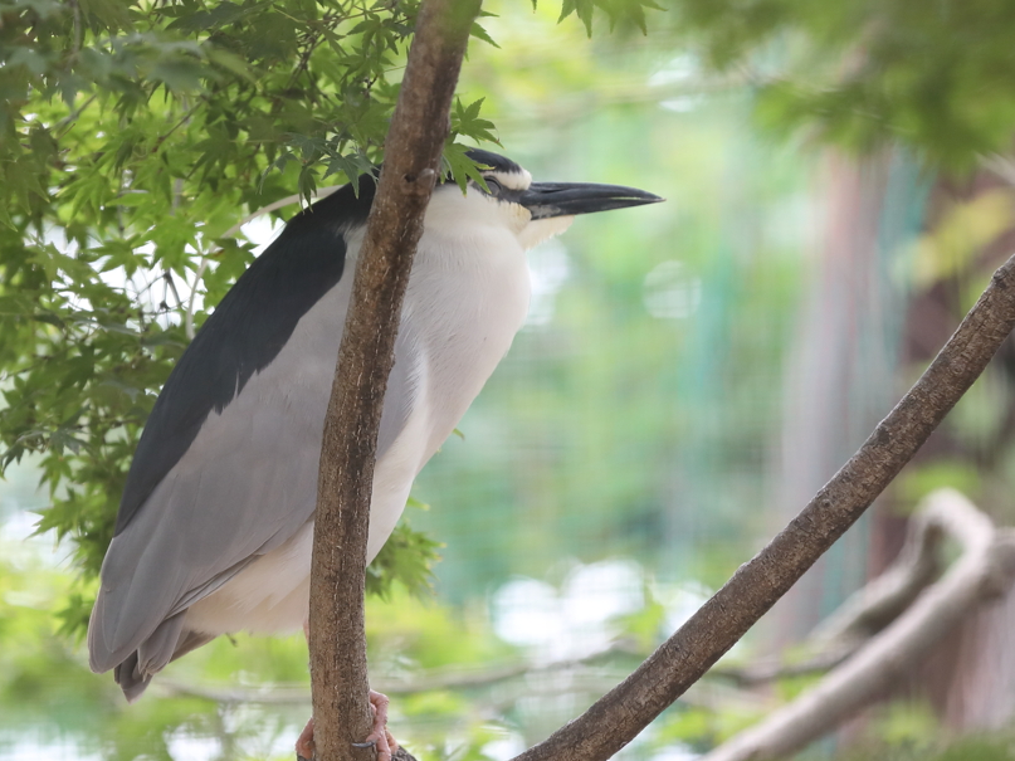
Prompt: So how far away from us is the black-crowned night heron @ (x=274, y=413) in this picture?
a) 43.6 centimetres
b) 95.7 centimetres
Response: b)

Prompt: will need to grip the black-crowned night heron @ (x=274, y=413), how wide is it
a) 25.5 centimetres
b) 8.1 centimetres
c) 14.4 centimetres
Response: c)

